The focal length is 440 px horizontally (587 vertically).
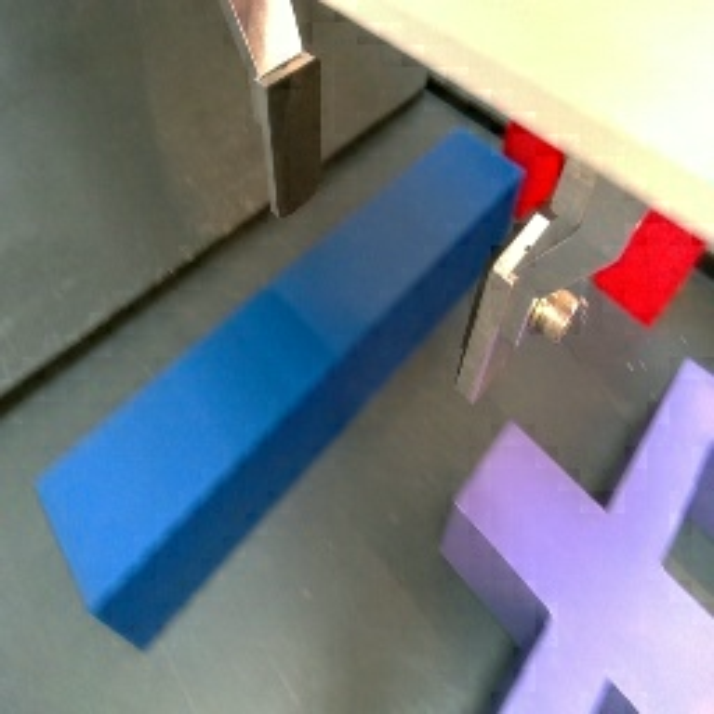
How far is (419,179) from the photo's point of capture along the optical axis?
188 mm

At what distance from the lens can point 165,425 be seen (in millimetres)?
132

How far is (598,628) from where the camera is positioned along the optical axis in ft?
0.366

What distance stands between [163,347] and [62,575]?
76mm

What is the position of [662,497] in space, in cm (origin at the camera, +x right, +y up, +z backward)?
(9.3, -3.1, -12.9)

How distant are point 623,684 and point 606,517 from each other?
3.3cm

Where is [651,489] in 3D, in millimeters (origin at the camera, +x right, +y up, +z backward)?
(91, -29, -130)

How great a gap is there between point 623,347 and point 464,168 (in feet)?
0.305

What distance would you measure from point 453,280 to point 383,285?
0.143ft

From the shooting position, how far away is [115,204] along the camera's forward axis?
0.186m

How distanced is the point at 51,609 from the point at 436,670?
0.125 metres

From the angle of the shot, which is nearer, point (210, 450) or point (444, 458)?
point (210, 450)

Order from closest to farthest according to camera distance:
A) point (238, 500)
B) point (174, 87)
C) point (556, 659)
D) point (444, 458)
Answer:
point (556, 659) < point (238, 500) < point (444, 458) < point (174, 87)

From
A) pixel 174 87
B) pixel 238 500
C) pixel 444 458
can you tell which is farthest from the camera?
pixel 174 87

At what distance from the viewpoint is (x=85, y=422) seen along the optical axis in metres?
0.173

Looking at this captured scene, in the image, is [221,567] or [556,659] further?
[221,567]

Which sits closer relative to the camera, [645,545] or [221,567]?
[645,545]

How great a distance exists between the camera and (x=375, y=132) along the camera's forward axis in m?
0.270

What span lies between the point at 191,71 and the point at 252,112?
0.031 meters

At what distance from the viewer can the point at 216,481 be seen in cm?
12.3

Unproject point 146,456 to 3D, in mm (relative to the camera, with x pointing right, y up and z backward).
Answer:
(-59, -21, -127)

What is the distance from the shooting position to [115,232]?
18.6 cm

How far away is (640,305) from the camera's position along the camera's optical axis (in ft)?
0.647
